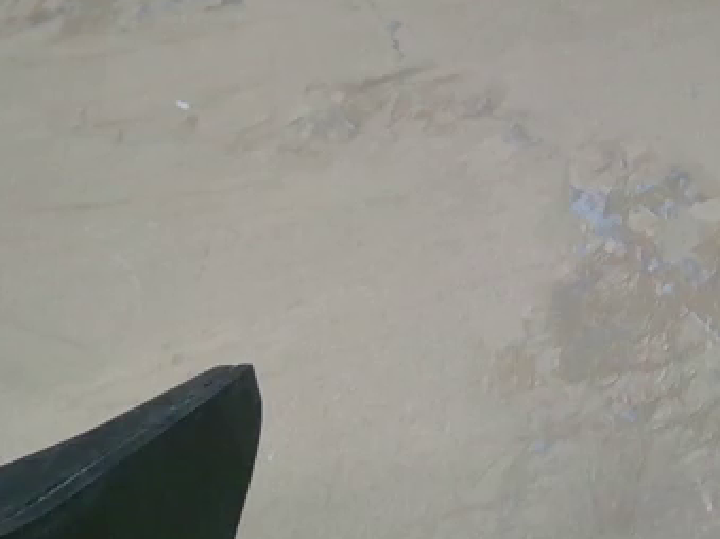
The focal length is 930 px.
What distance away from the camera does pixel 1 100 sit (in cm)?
40.8

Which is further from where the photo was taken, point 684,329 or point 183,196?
point 183,196

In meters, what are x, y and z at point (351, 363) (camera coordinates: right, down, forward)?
(-0.001, 0.028, 0.287)

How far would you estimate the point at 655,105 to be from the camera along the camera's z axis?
0.325 m

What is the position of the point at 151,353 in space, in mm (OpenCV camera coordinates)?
(-63, 26, 308)

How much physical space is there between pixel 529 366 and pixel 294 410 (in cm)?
7.0

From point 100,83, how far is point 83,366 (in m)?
0.141

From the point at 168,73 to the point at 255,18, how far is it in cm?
4.5

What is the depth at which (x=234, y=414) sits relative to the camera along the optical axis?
0.140 metres

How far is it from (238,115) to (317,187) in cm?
5.6

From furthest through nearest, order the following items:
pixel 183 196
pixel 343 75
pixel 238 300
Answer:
pixel 343 75 → pixel 183 196 → pixel 238 300

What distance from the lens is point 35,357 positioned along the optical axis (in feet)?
1.040

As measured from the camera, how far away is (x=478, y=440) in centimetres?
26.1

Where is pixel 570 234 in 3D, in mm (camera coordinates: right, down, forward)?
(69, -12, 298)

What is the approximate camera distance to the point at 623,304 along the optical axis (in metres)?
0.277

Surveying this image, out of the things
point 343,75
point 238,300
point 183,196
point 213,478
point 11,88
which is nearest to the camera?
point 213,478

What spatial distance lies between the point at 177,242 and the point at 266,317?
0.164 ft

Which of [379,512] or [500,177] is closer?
[379,512]

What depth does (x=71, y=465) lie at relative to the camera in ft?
0.336

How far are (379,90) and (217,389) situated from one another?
9.71 inches

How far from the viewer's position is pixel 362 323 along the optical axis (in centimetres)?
29.5

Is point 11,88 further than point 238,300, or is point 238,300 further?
point 11,88

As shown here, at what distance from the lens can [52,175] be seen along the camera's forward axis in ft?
1.221
